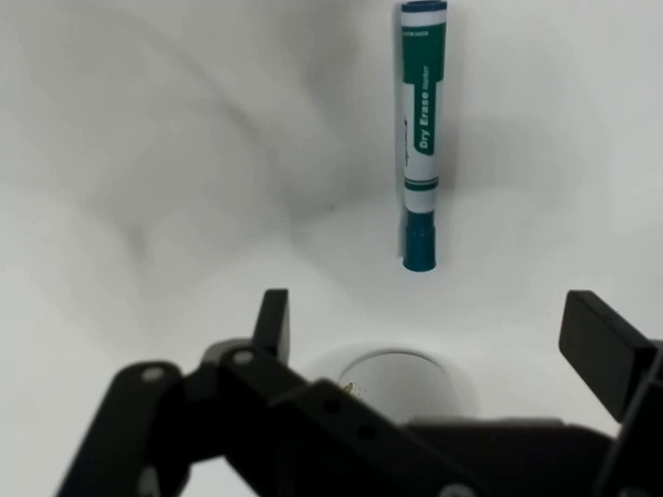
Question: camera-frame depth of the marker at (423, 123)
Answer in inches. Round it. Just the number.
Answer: 9

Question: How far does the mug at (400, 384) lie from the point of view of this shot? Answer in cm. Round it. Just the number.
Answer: 29

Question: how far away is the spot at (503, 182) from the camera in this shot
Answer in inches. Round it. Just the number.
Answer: 10

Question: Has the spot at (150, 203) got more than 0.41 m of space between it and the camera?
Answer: no

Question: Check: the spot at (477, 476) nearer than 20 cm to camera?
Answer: yes

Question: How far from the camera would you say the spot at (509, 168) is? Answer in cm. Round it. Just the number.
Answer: 26

